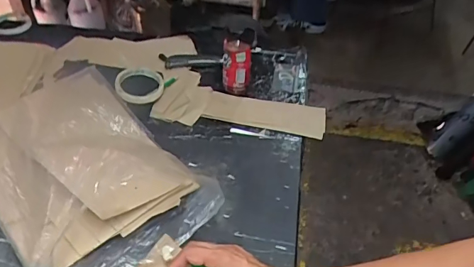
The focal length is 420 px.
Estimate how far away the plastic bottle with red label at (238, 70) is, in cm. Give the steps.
Edges: (237, 40), (237, 95)
Physical size ≈ 11.4 cm
Size in the image = 95 - 40 = 55 px
Distance = focal length * physical size / size in the image = 420 * 11.4 / 55 = 87.1 cm
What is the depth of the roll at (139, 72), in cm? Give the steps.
Edges: (114, 86), (164, 86)
Physical size ≈ 10.0 cm
Size in the image = 164 - 114 = 50 px
Distance = focal length * physical size / size in the image = 420 * 10.0 / 50 = 84.0 cm
